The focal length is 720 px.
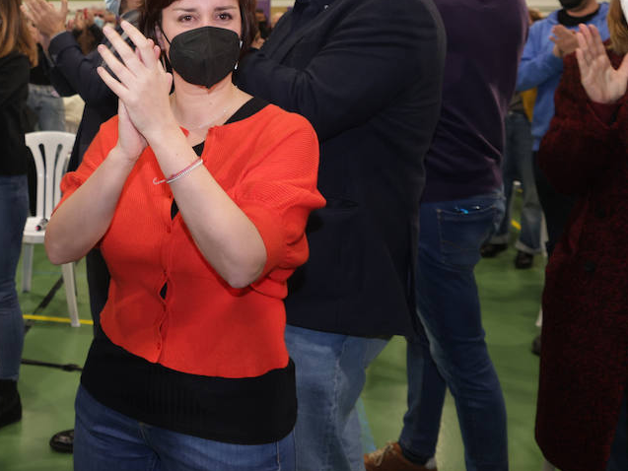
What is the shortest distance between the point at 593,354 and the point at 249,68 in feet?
3.42

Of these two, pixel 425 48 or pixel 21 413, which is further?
pixel 21 413

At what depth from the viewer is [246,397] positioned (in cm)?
120

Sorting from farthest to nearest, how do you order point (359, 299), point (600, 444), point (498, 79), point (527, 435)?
point (527, 435), point (498, 79), point (600, 444), point (359, 299)

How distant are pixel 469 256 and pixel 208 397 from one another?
119 centimetres

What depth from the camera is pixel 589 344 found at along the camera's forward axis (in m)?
1.83

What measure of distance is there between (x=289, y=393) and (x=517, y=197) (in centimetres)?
756

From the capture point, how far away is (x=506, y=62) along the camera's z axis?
7.18 feet

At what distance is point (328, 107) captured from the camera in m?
1.39

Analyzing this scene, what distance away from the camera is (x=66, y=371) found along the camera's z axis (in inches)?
134

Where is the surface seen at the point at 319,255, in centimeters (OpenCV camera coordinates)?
(1, 4, 147)

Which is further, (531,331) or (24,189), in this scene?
(531,331)

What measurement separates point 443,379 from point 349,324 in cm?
117

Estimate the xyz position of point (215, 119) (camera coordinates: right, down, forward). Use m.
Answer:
(-0.17, -0.20, 1.22)

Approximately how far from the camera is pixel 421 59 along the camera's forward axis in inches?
59.1

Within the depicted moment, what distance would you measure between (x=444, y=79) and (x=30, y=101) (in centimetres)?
485

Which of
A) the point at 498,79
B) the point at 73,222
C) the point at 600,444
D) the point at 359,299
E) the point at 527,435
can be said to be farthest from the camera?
the point at 527,435

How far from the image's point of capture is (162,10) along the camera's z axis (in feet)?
3.99

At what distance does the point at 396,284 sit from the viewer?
1540mm

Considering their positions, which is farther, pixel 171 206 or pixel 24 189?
pixel 24 189

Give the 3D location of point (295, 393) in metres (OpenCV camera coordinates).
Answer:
(-0.04, 0.28, 1.33)

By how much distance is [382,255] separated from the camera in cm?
152

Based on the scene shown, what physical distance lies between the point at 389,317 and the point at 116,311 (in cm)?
57
